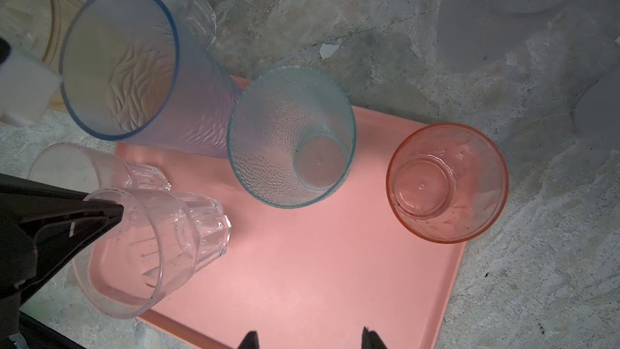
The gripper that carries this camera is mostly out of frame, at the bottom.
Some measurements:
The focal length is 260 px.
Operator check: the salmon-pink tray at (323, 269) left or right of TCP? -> Right.
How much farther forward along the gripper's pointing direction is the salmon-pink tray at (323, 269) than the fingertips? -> ~14.5 centimetres.
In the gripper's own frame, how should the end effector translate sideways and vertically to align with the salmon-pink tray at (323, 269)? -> Right 1.8 centimetres; down 9.3 centimetres.
